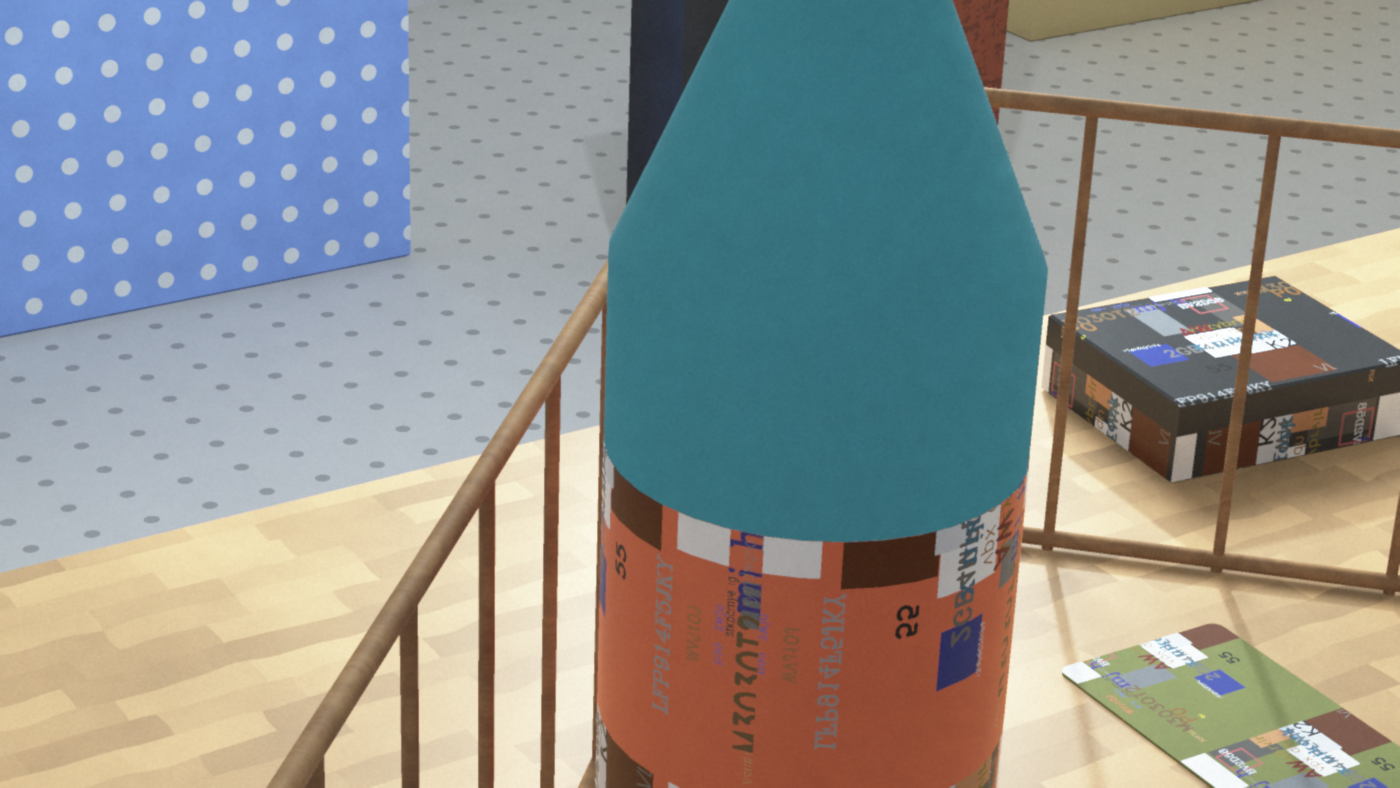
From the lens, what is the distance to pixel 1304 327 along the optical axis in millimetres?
849

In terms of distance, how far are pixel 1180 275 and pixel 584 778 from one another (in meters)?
2.58

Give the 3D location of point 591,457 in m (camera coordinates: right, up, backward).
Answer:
(-0.032, -0.019, -0.807)

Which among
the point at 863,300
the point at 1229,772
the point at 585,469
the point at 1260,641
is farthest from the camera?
the point at 585,469

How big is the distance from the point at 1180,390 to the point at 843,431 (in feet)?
1.25

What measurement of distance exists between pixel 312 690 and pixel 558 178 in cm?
269.1

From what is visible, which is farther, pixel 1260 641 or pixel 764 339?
pixel 1260 641

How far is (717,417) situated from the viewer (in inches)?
17.50

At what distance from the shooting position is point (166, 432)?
8.779 ft

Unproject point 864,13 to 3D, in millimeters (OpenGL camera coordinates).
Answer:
(26, 61, -432)

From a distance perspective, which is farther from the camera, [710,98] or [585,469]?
[585,469]

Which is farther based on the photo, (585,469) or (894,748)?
(585,469)

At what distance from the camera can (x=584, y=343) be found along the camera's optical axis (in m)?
2.91

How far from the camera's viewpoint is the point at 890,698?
46.5 cm

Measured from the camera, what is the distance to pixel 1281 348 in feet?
2.73

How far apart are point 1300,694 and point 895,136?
1.032 feet

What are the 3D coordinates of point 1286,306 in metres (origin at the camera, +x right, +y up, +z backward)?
(0.187, 0.028, -0.863)

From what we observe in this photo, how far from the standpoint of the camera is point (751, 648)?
459 millimetres

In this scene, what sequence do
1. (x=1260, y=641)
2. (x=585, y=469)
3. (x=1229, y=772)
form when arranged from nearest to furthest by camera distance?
(x=1229, y=772), (x=1260, y=641), (x=585, y=469)

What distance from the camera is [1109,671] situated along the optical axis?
704 mm

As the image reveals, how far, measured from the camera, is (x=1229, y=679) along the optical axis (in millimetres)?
703

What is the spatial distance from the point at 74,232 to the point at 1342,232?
150.2 cm

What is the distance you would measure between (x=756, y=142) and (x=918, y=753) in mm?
113
